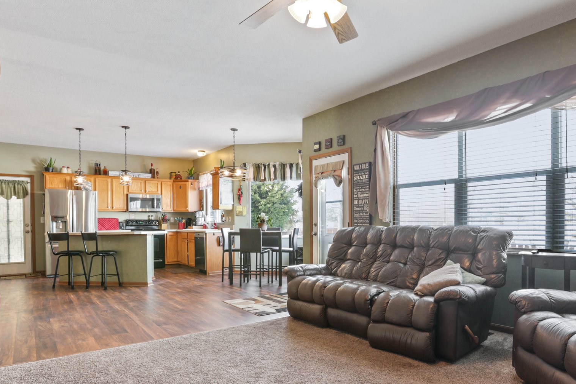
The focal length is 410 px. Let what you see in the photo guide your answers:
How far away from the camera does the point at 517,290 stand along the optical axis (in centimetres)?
336

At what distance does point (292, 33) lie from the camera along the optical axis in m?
3.67

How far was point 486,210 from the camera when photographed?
12.9 feet

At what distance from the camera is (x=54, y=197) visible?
8.45 meters

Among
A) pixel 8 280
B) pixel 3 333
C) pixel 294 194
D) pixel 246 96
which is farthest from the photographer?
pixel 294 194

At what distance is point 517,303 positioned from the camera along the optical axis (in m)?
2.51

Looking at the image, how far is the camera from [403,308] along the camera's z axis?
293 centimetres

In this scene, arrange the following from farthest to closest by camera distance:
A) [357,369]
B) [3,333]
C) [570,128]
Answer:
[3,333], [570,128], [357,369]

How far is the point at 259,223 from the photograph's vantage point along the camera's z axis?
7893 mm

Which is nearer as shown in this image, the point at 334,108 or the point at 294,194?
the point at 334,108

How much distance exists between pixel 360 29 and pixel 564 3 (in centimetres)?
156

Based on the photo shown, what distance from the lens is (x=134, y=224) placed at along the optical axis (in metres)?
9.75

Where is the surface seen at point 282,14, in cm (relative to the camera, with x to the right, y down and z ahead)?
(-4, -140, 334)

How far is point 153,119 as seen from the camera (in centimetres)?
677

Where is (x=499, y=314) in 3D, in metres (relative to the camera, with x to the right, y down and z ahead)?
(2.02, 1.17, 3.68)

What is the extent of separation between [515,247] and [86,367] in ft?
12.1

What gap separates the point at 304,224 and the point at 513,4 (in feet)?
13.4

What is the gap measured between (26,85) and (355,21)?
400cm

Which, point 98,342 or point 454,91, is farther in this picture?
point 454,91

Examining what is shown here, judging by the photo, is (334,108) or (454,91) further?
(334,108)

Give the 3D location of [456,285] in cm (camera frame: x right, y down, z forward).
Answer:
(127, 70, 294)

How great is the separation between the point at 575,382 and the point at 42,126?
7.90 meters

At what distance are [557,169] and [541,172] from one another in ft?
0.43
